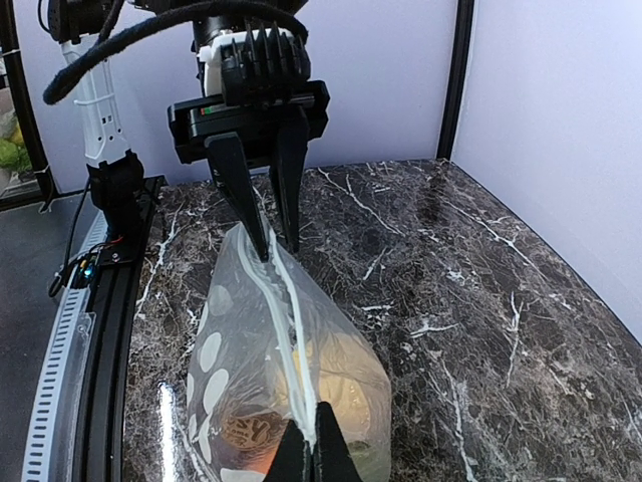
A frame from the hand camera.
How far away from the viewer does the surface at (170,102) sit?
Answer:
64.9 cm
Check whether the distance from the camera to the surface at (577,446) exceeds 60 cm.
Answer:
no
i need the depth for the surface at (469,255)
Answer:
51.9 cm
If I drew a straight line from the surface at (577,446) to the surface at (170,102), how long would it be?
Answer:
88.5 cm
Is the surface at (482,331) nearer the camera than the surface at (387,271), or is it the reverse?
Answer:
the surface at (482,331)
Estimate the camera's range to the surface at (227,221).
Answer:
58.8 cm
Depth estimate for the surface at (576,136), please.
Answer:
46.8 cm
